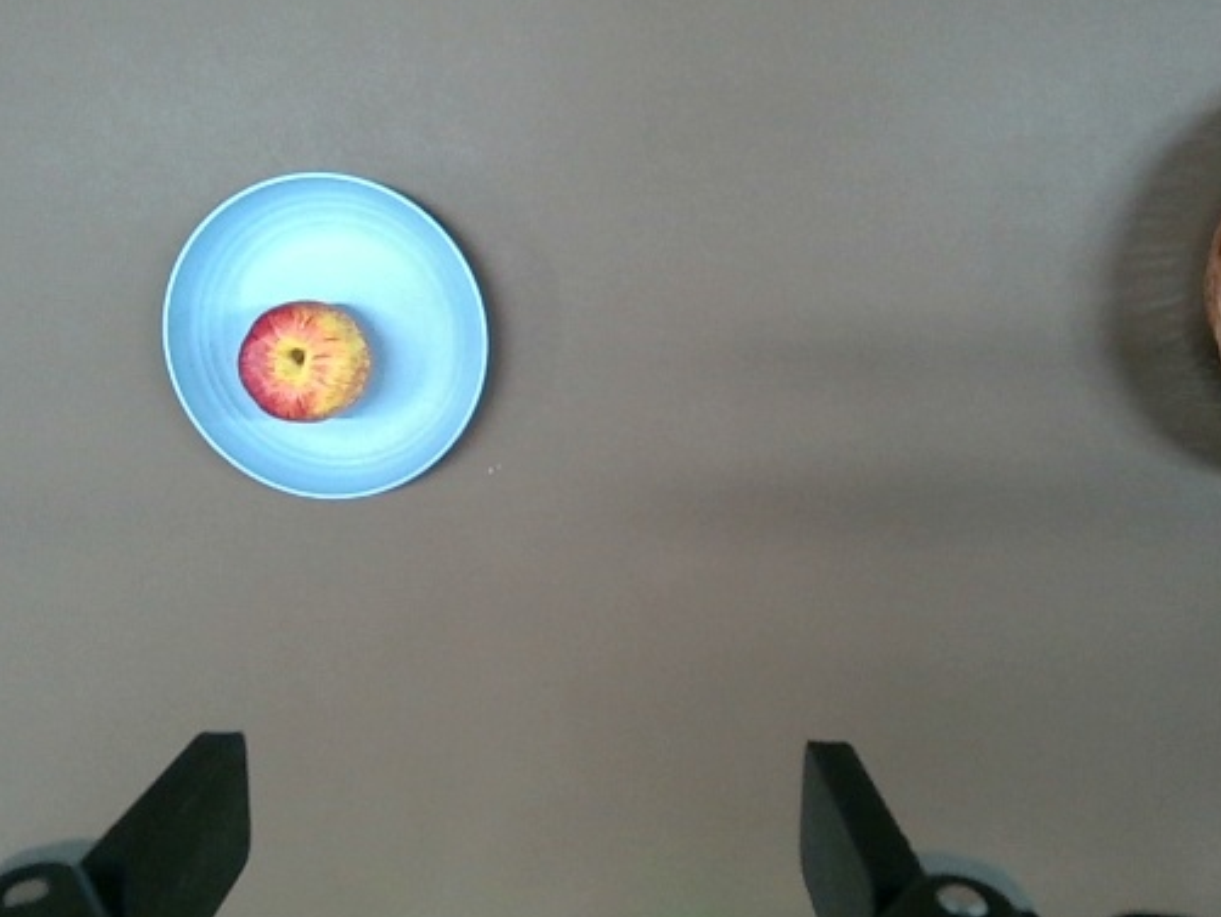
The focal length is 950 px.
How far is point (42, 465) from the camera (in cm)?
61.3
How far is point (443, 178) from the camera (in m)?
0.572
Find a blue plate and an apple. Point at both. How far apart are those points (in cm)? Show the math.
Blue plate: at (339, 239), depth ≈ 57.5 cm
Apple: at (305, 361), depth ≈ 53.1 cm
Difference across the image ≈ 7.8 cm
Depth difference = 57.5 - 53.1 = 4.4 cm
Total distance = √(difference across the image² + depth difference²) = √(7.8² + 4.4²) = 9.0 cm
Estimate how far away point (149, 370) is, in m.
0.600
